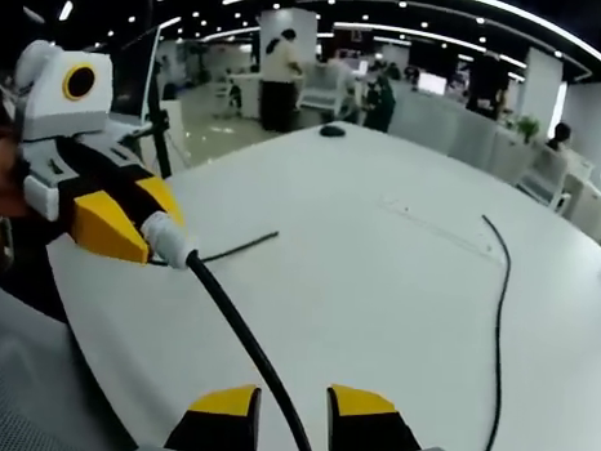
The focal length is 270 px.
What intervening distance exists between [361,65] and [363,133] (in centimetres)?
277.4

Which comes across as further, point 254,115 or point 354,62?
point 254,115

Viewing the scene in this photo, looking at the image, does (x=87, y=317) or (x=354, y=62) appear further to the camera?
(x=354, y=62)

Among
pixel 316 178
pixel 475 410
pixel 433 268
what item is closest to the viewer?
pixel 475 410

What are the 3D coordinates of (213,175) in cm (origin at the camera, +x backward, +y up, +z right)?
(-64.0, 12.5, -21.1)

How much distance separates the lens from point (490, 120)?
0.857 m

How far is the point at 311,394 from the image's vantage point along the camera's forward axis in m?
0.237

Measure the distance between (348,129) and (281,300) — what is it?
936mm

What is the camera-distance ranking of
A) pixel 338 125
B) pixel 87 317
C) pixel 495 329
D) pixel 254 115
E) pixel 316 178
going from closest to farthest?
1. pixel 87 317
2. pixel 495 329
3. pixel 316 178
4. pixel 338 125
5. pixel 254 115

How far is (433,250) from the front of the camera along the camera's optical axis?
0.451 meters

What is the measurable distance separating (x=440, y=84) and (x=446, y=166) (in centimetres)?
277.8

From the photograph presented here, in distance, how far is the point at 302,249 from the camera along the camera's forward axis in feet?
1.406

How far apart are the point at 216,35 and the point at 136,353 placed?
6.344 meters

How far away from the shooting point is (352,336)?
0.982 ft

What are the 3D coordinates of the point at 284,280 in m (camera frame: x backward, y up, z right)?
(-0.370, -0.075, -0.022)

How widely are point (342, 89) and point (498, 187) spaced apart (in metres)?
2.313

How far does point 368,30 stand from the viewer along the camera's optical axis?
2694mm

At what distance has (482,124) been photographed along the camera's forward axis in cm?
87.8

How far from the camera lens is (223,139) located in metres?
3.248

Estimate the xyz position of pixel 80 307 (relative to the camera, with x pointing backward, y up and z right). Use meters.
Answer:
(-0.287, -0.110, -0.318)

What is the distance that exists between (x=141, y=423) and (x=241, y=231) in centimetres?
33.4

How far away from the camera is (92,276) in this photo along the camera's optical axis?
1.110 feet

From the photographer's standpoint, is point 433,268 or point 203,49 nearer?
point 433,268
